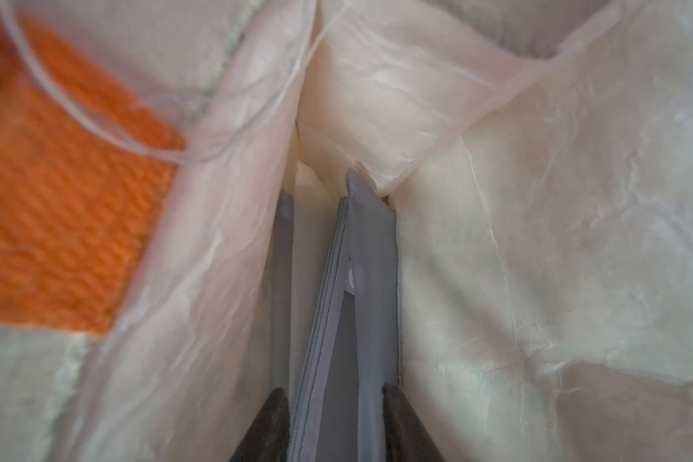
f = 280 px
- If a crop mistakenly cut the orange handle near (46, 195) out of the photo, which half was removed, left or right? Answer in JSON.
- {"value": "left"}
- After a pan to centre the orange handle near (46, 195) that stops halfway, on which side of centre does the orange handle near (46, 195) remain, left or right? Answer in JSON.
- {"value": "left"}
